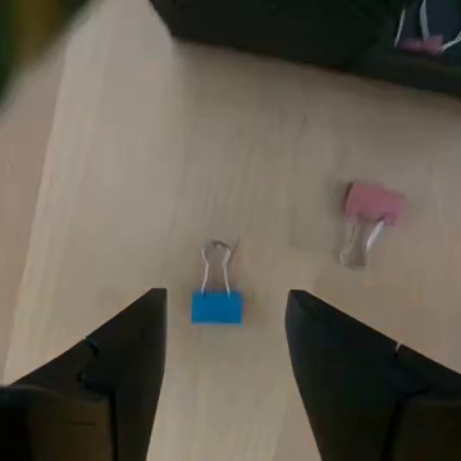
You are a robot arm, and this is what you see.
Prompt: Sweeping the gripper from the image's left edge toward its right edge, which object does it meet first, the blue clip at (217, 305) or the pink clip at (368, 210)?
Response: The blue clip.

Prompt: If the pink clip at (368, 210) started tipping sideways toward the blue clip at (217, 305), which side of the pink clip at (368, 210), left or right as the camera sees it, would need a brace?
Response: Left.

